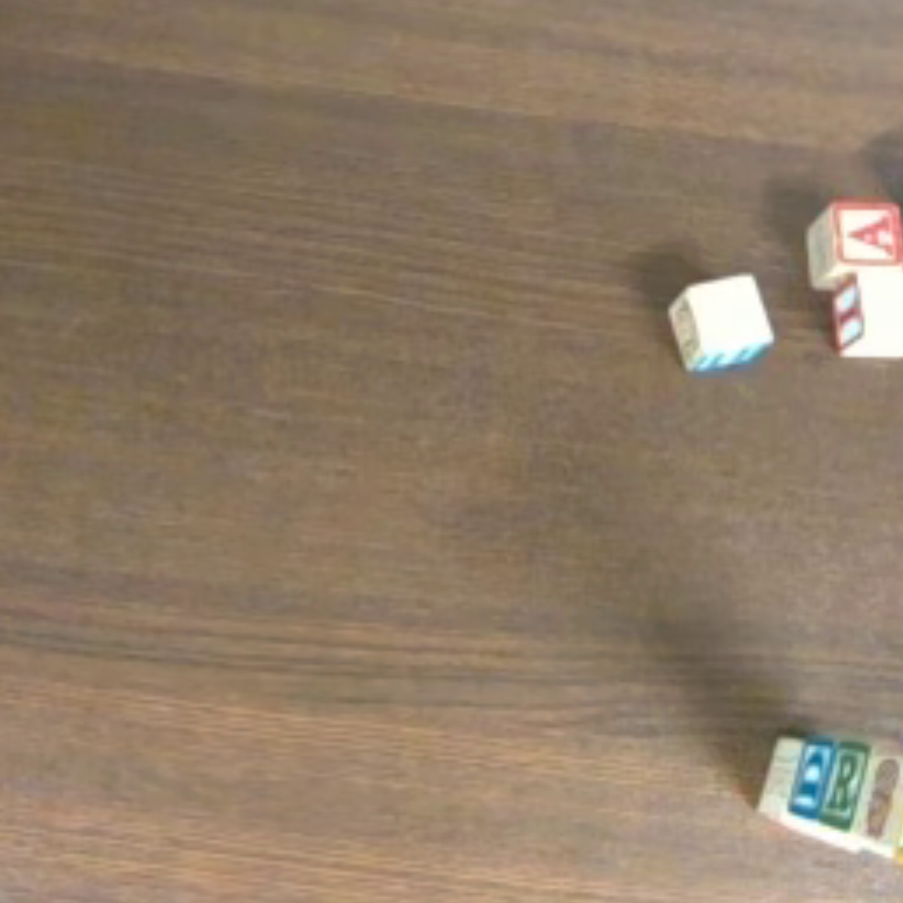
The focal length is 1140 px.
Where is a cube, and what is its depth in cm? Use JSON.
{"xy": [719, 313], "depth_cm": 48.1}
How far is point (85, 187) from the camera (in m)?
0.522
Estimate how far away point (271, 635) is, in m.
0.465
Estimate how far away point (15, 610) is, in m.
0.464
